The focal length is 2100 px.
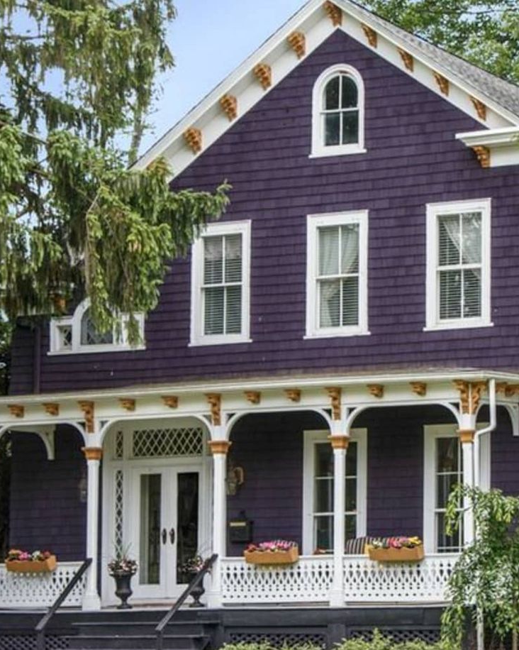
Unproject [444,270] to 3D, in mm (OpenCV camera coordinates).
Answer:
(2564, -763, 29157)

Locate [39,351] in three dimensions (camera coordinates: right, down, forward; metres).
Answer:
(-3.35, 0.40, 31.94)

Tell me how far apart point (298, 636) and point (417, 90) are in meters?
7.91

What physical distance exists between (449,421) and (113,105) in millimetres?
6340

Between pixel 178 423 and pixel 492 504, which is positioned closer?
pixel 492 504

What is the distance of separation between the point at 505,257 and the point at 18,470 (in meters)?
8.44

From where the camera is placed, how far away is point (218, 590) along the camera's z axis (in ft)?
92.9

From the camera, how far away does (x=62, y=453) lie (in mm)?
31733

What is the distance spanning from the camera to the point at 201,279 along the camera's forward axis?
101 feet

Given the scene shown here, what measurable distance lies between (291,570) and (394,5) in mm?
19309

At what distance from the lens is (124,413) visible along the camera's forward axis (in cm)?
2945

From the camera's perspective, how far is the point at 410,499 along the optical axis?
2902cm

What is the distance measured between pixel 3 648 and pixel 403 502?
6.02 meters

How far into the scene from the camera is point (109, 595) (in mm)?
30718

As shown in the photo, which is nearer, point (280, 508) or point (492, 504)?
point (492, 504)

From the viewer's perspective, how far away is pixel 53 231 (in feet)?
94.1

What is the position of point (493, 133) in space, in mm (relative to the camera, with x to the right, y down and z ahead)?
(3167, -2600, 28470)

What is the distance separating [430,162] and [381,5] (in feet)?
51.2

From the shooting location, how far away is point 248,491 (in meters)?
30.2

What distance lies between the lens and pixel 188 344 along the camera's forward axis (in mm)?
30859
